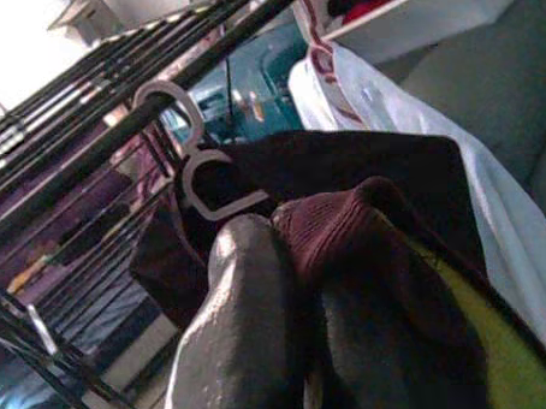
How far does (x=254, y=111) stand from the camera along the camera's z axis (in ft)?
3.252

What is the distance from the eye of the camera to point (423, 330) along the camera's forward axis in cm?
7.0

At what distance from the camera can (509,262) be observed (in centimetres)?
40.8

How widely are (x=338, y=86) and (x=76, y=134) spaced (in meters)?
0.254

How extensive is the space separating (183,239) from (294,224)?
33.0 cm

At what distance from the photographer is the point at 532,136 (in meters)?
0.660

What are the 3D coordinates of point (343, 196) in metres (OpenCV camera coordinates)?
(0.011, -0.001, 0.080)

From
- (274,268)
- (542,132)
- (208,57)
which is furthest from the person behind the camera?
(542,132)

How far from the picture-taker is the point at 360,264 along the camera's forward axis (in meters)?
0.070

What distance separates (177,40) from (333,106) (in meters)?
0.213

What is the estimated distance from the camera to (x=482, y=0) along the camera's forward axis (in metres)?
0.742

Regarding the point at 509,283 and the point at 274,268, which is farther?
the point at 509,283

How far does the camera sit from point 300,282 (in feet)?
0.228

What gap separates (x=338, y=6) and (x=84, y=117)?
57.3 cm

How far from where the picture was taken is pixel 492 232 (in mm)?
402

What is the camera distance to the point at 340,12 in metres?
0.896

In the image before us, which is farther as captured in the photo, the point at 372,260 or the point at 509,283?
the point at 509,283

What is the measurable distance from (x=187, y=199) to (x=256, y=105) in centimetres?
61.7

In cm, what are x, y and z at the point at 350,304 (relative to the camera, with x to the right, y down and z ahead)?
(1.1, 1.4, 6.7)

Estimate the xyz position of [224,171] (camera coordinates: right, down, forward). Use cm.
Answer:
(-3.9, -2.6, 39.1)

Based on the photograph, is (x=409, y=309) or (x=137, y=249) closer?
(x=409, y=309)

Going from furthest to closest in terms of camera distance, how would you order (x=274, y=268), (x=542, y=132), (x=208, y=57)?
1. (x=542, y=132)
2. (x=208, y=57)
3. (x=274, y=268)

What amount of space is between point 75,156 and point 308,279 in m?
0.302
